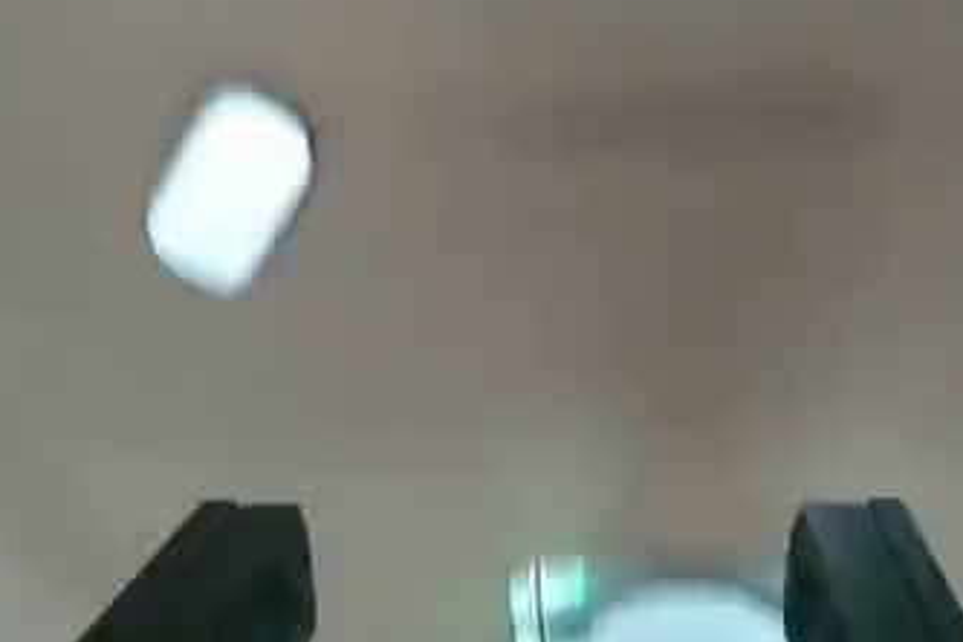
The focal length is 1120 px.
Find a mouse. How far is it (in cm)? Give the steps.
Location: (232, 192)
Edge pixels: (171, 156), (290, 222)
Size in pixels = sqrt((290 - 171)^2 + (222 - 156)^2) = 136 px
Actual size: about 6.7 cm
Depth = focal length * actual size / size in pixels = 1120 * 6.7 / 136 = 55.2 cm
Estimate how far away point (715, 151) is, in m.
0.57
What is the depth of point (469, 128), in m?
0.57
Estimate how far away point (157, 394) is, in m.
0.65
